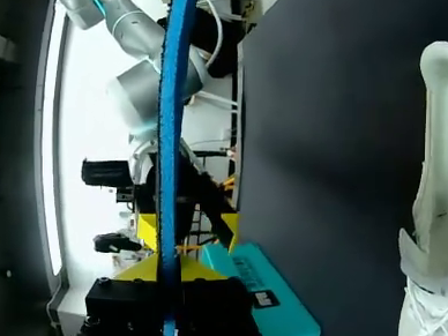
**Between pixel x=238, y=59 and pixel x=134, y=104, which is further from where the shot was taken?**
pixel x=238, y=59

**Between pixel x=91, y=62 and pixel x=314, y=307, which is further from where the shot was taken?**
pixel x=91, y=62

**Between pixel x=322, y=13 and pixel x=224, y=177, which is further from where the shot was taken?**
pixel x=224, y=177

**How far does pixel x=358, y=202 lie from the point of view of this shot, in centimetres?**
33.0

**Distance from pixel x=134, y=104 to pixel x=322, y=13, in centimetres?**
39.3

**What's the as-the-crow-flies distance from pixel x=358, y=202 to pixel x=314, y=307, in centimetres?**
21.6

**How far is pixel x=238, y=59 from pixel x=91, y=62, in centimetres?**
264.3

